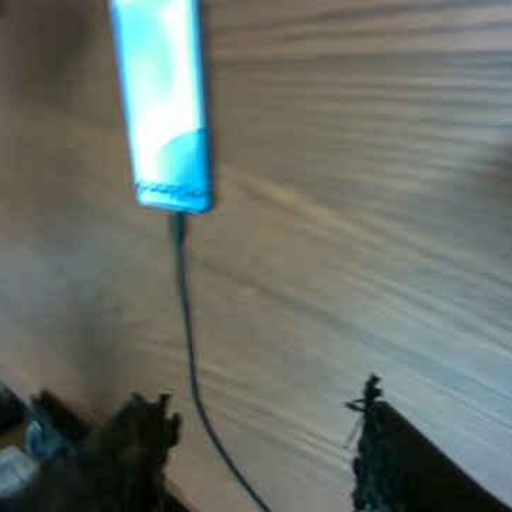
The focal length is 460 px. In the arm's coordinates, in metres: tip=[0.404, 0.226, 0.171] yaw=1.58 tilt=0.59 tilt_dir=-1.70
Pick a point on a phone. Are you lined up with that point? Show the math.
Phone: at (155, 23)
Going straight down, the gripper lands at: (461, 223)
Gap right in the picture ≈ -0.199 m
Gap up in the picture ≈ 0.104 m
Picture right, in the arm's axes = (cos(yaw), sin(yaw)) = (cos(1.58), sin(1.58)) = (-0.009, 1.000)
Picture up, in the arm's axes = (-sin(yaw), cos(yaw)) = (-1.000, -0.009)
Move = gap right × picture right + gap up × picture up = -0.199 × (-0.009, 1.000) + 0.104 × (-1.000, -0.009) = (-0.102, -0.200) m
Goal = tip + move = (0.404, 0.226) + (-0.102, -0.200) = (0.302, 0.026) m
Length of the move = √((-0.102)² + (-0.200)²) = 0.225 m
Lined up (within 0.02 m)? 0.225 ≥ 0.02, so no
